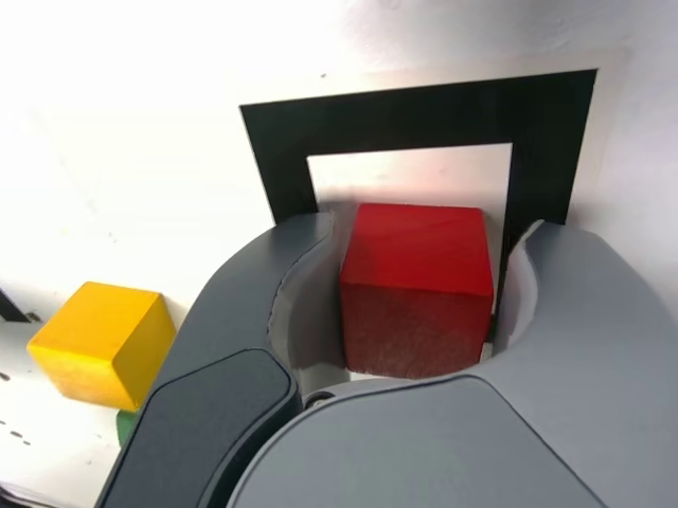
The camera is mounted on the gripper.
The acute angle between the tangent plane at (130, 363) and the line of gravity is 1°.
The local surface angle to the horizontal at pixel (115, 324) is 87°.
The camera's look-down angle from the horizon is 49°.
